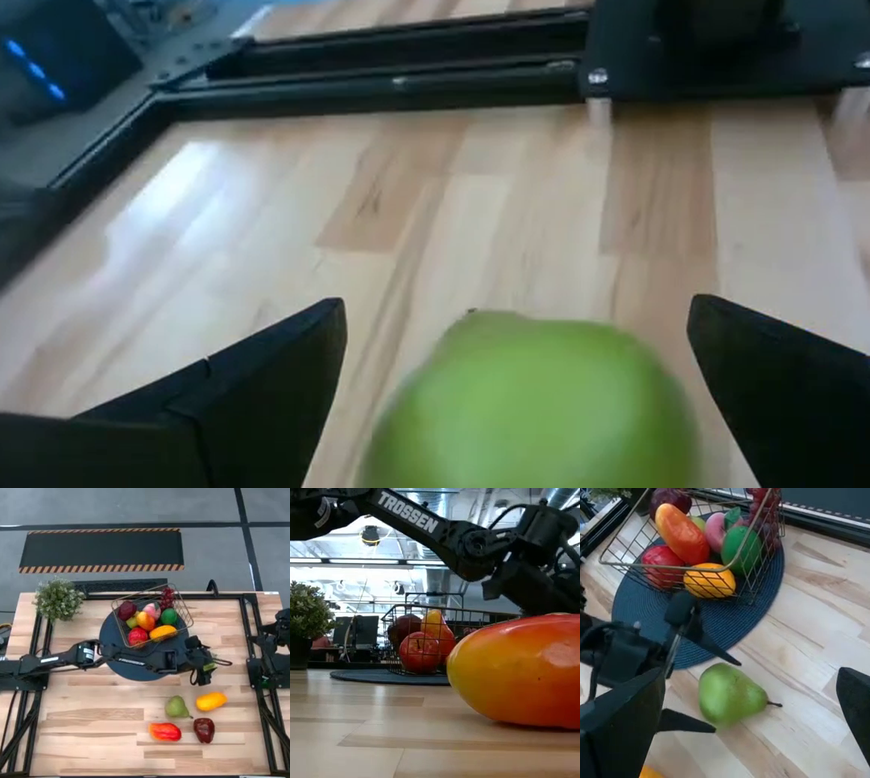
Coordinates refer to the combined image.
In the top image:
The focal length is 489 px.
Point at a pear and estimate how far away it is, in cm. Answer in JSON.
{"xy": [536, 408], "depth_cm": 9.6}
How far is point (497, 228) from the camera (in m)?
0.219
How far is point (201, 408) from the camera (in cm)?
6.1
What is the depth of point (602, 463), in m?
0.092
